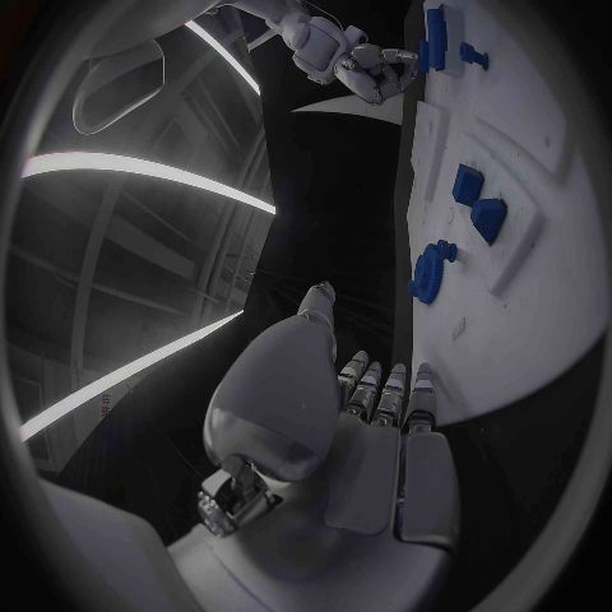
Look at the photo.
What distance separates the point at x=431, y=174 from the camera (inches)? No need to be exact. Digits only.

6

